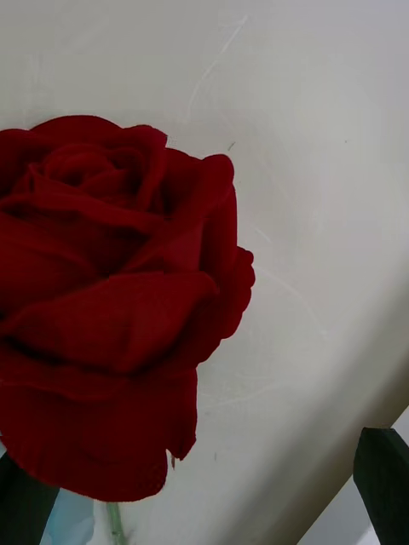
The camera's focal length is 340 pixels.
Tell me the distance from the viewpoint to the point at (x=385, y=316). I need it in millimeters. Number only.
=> 157
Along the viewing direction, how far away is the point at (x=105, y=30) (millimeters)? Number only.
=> 95
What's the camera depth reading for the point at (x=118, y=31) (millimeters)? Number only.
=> 96
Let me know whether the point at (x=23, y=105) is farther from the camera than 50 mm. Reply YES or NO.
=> YES.
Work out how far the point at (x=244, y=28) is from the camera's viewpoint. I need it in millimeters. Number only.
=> 103
